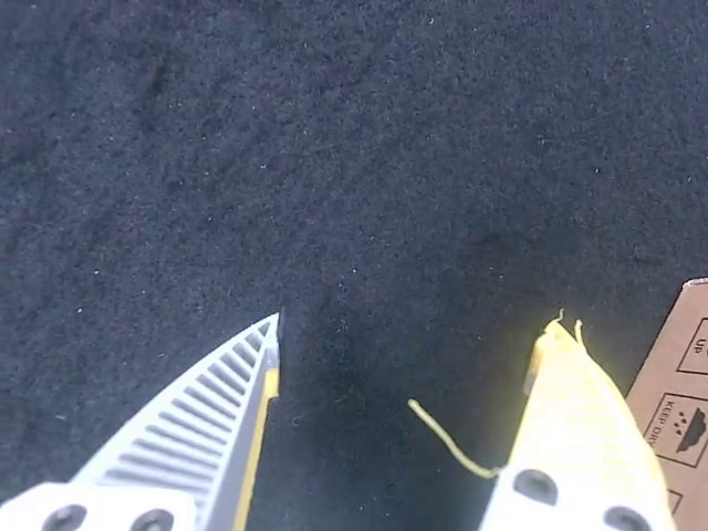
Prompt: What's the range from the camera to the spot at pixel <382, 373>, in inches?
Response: 6.5 inches.

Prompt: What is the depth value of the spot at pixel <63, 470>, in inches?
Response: 5.6 inches.

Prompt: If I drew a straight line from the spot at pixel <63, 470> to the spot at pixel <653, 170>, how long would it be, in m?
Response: 0.226 meters.

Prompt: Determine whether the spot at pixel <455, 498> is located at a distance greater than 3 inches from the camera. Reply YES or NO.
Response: YES.

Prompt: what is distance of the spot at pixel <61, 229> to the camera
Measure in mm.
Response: 150 millimeters.

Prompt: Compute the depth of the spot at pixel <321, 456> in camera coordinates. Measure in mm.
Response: 158 millimeters.

